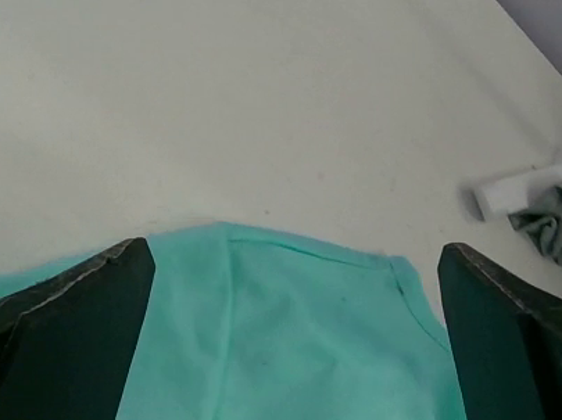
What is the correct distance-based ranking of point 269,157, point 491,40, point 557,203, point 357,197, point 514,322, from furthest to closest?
1. point 491,40
2. point 557,203
3. point 357,197
4. point 269,157
5. point 514,322

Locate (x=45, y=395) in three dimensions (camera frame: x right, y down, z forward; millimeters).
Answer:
(-41, 33, 98)

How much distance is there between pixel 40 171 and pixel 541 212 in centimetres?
38.6

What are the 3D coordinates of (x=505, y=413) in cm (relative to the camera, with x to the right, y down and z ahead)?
(4.1, 3.7, 9.8)

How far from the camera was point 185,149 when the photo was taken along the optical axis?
1.032ft

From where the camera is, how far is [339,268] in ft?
1.127

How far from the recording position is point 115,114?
0.980 ft

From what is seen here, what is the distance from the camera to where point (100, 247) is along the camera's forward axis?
0.896 feet

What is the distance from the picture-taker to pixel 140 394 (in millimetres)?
261

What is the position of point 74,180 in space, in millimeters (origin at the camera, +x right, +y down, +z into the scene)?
(-102, -15, 276)

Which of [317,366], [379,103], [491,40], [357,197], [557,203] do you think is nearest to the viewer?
[317,366]

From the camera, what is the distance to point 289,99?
14.51 inches

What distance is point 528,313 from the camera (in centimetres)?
9.0

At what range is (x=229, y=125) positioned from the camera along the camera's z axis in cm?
33.6

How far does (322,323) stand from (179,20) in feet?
0.678

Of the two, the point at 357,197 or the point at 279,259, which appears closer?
the point at 279,259

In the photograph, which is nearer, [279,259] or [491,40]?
[279,259]

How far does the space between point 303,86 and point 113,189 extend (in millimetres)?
158

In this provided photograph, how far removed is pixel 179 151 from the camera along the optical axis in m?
0.312

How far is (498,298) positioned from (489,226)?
36.5 cm

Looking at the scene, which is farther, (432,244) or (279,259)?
(432,244)

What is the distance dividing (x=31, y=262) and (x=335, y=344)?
0.562 ft

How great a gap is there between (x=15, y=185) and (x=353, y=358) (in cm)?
20.6
